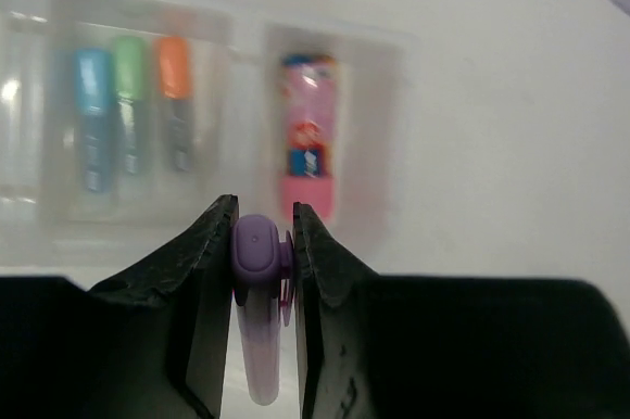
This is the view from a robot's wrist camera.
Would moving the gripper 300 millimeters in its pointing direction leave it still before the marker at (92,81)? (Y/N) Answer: N.
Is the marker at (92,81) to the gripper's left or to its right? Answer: Left.
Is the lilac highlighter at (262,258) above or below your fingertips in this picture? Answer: Below.
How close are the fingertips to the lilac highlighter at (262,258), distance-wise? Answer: 1.2 inches.
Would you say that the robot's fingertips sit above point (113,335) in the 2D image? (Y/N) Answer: Y.
